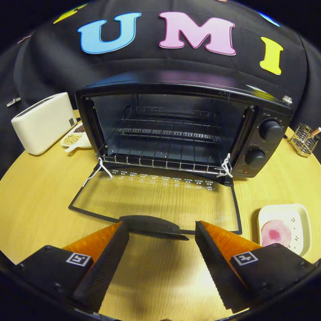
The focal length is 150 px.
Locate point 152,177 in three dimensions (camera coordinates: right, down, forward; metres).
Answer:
(-0.016, 0.039, 0.287)

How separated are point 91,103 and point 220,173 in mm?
246

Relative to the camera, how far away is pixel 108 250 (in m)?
0.083

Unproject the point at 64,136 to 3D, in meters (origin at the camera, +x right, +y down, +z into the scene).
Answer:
(-0.329, -0.097, 0.415)

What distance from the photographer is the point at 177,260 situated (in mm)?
159

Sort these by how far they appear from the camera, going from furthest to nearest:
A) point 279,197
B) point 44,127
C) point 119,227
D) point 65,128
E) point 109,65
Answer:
point 109,65
point 65,128
point 44,127
point 279,197
point 119,227

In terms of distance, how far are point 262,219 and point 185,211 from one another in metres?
0.150

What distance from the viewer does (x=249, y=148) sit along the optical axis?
0.690 ft

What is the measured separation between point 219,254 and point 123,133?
0.324 m

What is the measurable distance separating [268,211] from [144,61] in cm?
74.9

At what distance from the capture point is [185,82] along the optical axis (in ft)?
0.538

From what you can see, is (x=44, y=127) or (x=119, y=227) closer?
(x=119, y=227)

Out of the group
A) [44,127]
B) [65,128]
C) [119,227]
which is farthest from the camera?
[65,128]

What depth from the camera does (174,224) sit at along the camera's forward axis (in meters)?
0.203

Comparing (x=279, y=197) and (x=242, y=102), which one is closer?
(x=242, y=102)

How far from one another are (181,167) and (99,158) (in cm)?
14.9

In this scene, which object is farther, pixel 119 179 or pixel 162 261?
pixel 119 179

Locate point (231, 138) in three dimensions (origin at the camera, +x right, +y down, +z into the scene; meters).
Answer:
(0.120, -0.044, 0.226)

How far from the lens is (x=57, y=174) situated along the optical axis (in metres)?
0.298

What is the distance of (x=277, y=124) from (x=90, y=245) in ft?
0.901

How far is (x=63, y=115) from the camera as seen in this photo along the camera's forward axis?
378 mm

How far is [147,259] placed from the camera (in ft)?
0.536

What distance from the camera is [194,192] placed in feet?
0.842
